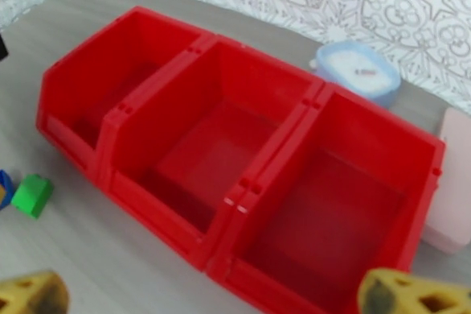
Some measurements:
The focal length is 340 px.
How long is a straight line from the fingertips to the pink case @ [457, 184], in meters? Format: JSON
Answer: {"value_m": 0.280}
